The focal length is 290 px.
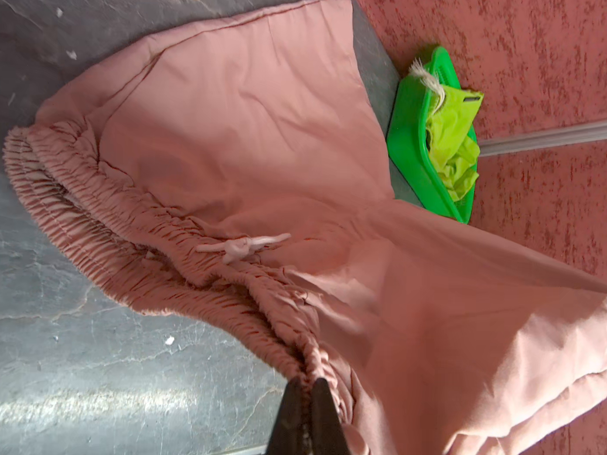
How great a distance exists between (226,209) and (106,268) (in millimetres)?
111

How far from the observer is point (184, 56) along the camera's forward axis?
30.0 centimetres

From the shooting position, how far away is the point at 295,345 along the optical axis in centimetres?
11.2

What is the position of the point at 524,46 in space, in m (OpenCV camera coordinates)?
(0.449, -0.344, 0.594)

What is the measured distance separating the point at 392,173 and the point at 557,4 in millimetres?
380

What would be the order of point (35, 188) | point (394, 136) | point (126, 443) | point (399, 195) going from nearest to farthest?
point (35, 188)
point (126, 443)
point (394, 136)
point (399, 195)

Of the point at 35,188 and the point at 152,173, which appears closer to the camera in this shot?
the point at 35,188

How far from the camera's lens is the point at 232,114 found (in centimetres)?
33.1

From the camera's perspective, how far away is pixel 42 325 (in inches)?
9.02

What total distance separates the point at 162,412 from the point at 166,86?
30.2 cm

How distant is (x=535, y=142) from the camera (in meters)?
0.824

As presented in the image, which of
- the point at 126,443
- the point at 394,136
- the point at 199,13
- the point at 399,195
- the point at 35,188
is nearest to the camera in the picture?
the point at 35,188

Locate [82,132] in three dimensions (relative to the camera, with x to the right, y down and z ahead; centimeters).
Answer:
(-17.6, -7.1, 23.6)

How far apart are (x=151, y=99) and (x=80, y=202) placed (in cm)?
12.0

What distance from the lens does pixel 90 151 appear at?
0.758 ft

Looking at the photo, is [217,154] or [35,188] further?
[217,154]

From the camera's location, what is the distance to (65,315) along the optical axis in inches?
9.43

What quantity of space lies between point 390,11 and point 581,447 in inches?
36.81

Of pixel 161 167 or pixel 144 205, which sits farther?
pixel 161 167

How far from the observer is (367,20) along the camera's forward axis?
58.6 centimetres

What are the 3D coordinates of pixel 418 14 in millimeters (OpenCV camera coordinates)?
(230, -397, 585)

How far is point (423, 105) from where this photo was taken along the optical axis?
56.6cm

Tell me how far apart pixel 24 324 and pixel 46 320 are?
0.013m
